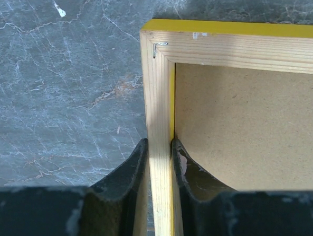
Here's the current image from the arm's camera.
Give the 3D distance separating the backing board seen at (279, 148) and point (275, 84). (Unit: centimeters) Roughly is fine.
5 cm
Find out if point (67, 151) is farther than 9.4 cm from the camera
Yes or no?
yes
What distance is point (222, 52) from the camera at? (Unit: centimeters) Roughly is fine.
10 cm
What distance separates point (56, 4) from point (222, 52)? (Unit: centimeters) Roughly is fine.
10 cm
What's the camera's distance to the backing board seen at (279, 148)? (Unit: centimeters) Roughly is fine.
14 cm
